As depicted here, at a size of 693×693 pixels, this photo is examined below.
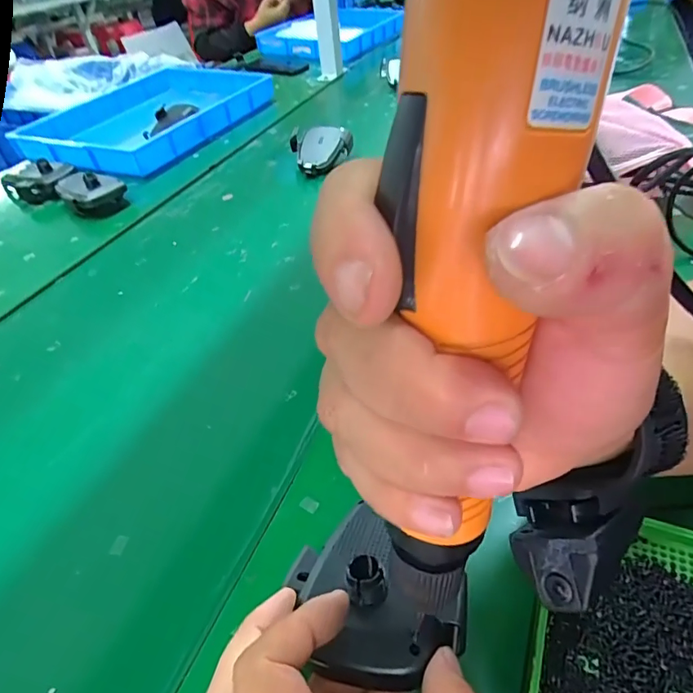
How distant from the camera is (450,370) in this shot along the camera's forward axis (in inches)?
4.09

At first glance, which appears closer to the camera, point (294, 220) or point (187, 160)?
point (294, 220)

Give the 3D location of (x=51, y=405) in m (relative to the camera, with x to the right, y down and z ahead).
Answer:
(-0.252, 0.050, 0.412)

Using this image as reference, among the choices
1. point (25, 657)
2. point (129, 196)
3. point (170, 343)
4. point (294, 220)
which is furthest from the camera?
point (129, 196)

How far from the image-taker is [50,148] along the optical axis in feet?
2.459

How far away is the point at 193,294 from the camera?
0.520 m

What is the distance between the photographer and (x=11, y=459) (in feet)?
1.238

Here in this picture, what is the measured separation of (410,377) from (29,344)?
0.501m

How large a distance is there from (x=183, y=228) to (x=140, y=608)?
44.5 cm

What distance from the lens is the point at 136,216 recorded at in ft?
2.204

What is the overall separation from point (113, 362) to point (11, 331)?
5.50 inches

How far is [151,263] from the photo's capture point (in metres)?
0.569

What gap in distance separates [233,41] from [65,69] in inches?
16.75

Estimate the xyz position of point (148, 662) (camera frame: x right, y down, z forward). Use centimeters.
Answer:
(-13.5, 21.7, 32.8)

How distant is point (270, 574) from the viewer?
279mm

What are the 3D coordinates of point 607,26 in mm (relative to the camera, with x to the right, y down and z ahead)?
(45, -55, 78)

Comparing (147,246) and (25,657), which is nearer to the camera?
(25,657)

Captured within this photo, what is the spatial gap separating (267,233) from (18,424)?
0.329 meters

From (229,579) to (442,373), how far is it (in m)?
0.255

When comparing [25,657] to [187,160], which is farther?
[187,160]

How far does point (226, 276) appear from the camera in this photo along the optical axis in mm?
542

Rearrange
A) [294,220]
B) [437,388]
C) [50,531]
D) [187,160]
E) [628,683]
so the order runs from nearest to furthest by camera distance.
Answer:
[437,388] → [628,683] → [50,531] → [294,220] → [187,160]

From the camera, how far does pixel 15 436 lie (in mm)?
392
